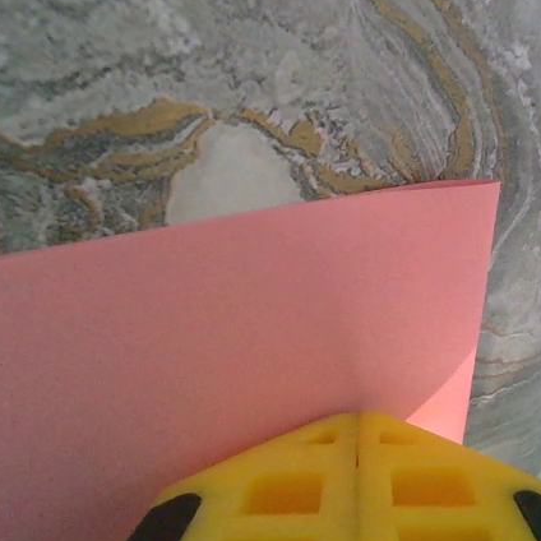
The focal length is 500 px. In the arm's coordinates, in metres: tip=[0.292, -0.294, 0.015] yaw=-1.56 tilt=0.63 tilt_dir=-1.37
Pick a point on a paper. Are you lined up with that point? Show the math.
Paper: at (105, 366)
Where the gripper would land if lowered vertically: (350, 438)
Gap right in the image ≈ -0.038 m
Gap up in the image ≈ 0.029 m
Image right, in the arm's axes = (cos(yaw), sin(yaw)) = (cos(-1.56), sin(-1.56)) = (0.011, -1.000)
Image up, in the arm's axes = (-sin(yaw), cos(yaw)) = (1.000, 0.011)
Move = gap right × image right + gap up × image up = -0.038 × (0.011, -1.000) + 0.029 × (1.000, 0.011) = (0.029, 0.038) m
Goal = tip + move = (0.292, -0.294) + (0.029, 0.038) = (0.321, -0.256) m
Length of the move = √(0.029² + 0.038²) = 0.048 m
Lined up (within 0.02 m)? 0.048 ≥ 0.02, so no
